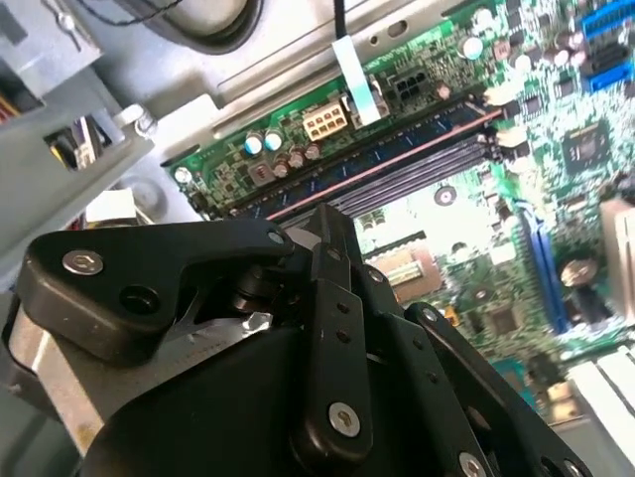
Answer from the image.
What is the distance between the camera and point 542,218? 21.7 cm
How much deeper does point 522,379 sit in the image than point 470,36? 9.5 cm
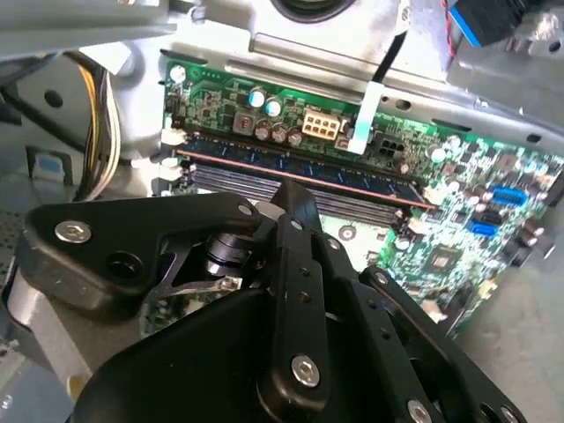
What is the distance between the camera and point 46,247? 6.3 cm
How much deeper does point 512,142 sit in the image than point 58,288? 14.3 cm
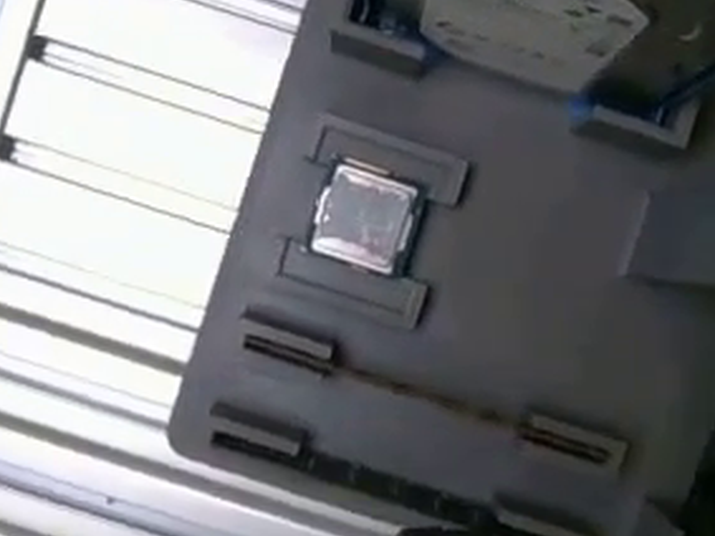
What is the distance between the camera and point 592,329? 37.0 cm
